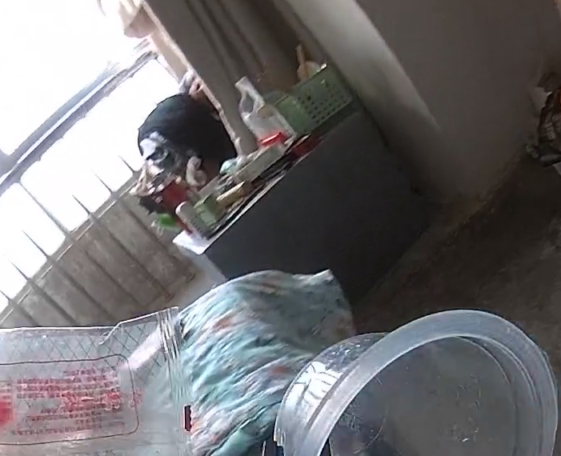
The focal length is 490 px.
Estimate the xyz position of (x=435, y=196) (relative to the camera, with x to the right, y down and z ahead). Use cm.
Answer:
(47.6, -11.0, 148.6)

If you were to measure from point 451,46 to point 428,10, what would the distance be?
0.396 feet

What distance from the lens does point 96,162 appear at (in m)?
2.354

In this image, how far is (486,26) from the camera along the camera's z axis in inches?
51.43

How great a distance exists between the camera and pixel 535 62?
1380 mm

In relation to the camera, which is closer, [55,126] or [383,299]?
[383,299]

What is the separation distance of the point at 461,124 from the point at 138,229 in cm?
170.3

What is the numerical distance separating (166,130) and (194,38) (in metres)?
0.394

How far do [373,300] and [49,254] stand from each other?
1726mm

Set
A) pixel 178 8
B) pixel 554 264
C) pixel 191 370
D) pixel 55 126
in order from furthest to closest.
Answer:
pixel 55 126
pixel 178 8
pixel 554 264
pixel 191 370

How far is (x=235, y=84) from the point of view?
1.475 m

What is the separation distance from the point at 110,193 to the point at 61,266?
0.446 metres

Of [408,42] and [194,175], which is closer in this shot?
[408,42]

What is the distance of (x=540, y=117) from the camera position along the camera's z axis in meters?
1.150

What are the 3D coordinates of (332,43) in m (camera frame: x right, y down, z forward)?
(0.147, -0.549, 1.382)

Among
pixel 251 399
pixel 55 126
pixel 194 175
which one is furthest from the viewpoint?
pixel 55 126

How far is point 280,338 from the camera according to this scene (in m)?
0.471

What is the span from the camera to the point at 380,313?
124.3 cm

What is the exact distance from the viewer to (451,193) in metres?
1.412

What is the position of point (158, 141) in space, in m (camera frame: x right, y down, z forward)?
(-0.417, -0.312, 1.672)

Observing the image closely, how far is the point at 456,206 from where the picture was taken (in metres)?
1.418

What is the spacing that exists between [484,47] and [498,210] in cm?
49.5
